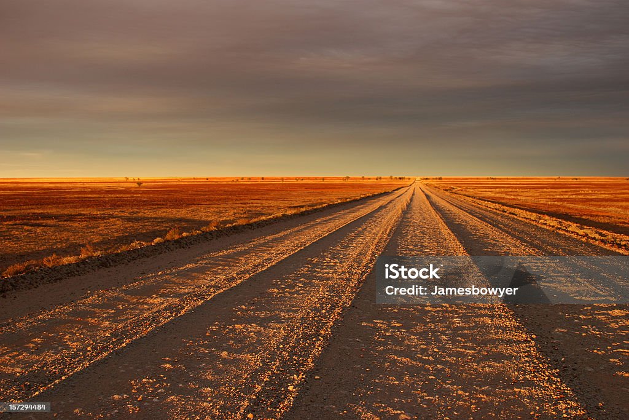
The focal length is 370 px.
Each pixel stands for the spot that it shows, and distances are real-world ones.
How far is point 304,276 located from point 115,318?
404 cm

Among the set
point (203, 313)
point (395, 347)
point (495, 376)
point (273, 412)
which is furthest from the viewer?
point (203, 313)

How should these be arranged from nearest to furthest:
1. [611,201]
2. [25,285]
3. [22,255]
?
1. [25,285]
2. [22,255]
3. [611,201]

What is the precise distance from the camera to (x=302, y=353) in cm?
468

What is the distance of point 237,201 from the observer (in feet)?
148

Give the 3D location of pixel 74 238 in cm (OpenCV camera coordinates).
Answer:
(-1055, 127, 1631)

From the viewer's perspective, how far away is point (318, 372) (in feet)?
13.7

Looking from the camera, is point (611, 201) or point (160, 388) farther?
point (611, 201)

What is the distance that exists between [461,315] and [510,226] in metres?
14.1

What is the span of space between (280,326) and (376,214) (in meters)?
19.0

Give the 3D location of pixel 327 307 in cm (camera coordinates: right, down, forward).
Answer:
(23, 169, 645)

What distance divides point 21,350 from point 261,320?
124 inches

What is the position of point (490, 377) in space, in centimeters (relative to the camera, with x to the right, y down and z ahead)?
(194, 185, 408)

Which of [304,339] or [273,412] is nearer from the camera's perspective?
[273,412]

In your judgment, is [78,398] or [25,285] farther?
[25,285]

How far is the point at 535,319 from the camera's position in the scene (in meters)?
5.88

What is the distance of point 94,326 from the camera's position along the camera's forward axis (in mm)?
5574

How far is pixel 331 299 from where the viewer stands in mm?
6902

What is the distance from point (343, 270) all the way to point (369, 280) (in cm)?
98

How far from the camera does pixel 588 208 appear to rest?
34.3 m

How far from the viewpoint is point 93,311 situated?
20.7 ft

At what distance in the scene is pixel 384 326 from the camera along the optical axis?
222 inches

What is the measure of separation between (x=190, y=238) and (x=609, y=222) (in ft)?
79.1
